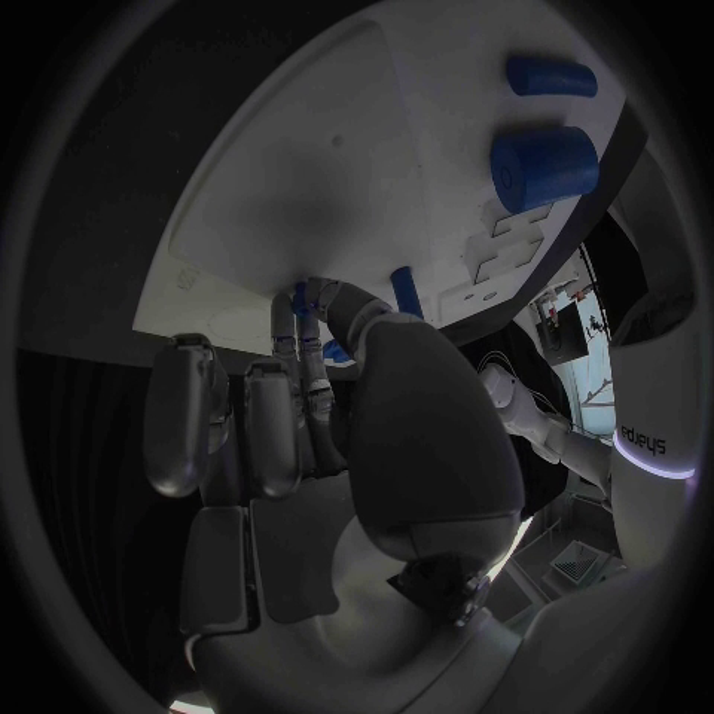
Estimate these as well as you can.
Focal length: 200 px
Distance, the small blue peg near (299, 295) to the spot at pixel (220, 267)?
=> around 5.0 centimetres
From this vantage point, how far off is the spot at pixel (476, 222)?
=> around 12.2 centimetres
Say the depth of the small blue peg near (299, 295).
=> around 12.2 centimetres
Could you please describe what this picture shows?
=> A dim fisheye view shows a grey robotic hand reaching over a white surface with several blue cylindrical pieces on it, with another robot arm off to the right.
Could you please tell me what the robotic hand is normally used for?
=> It is normally used for grasping and handling objects.
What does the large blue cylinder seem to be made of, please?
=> It seems to be made of plastic.
